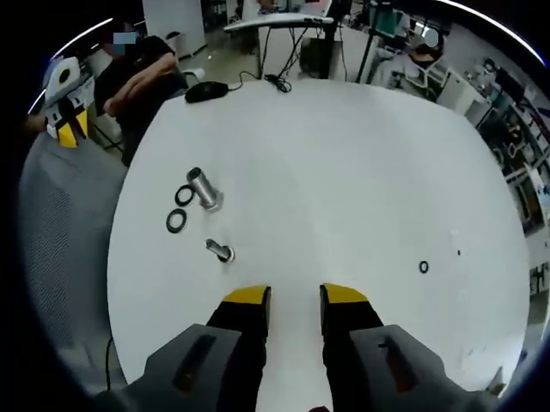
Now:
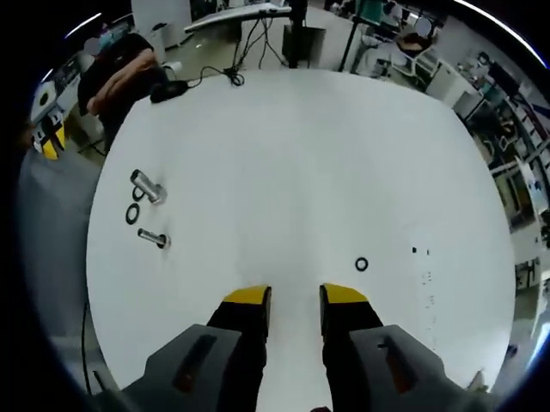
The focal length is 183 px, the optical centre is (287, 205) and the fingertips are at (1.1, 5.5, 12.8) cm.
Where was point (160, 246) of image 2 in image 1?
[222, 259]
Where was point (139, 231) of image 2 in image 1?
[209, 243]
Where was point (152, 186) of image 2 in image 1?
[211, 189]
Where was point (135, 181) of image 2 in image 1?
[192, 181]
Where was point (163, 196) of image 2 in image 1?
[220, 202]
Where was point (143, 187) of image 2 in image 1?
[200, 190]
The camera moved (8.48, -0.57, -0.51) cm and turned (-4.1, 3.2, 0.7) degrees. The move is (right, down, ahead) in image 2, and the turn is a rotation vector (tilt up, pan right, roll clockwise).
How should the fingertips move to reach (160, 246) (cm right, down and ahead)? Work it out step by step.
In image 1: (222, 259)
Lens distortion: too large to triangulate
Depth by eye ≈ 19.5 cm
Right of the camera ≈ -17.0 cm
Down from the camera ≈ 5.5 cm
From the fingertips = (right, down, depth) − fingertips = (-17.0, 5.5, 19.5) − (1.1, 5.5, 12.8) = (-18.1, 0.0, 6.7) cm
Between the fingers? no
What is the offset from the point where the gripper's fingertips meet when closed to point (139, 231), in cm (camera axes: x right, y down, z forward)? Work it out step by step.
In image 1: (209, 243)
Lens distortion: too large to triangulate
Depth by eye ≈ 15.2 cm
Right of the camera ≈ -16.5 cm
Down from the camera ≈ 2.9 cm
From the fingertips = (right, down, depth) − fingertips = (-16.5, 2.9, 15.2) − (1.1, 5.5, 12.8) = (-17.6, -2.6, 2.4) cm
Between the fingers? no
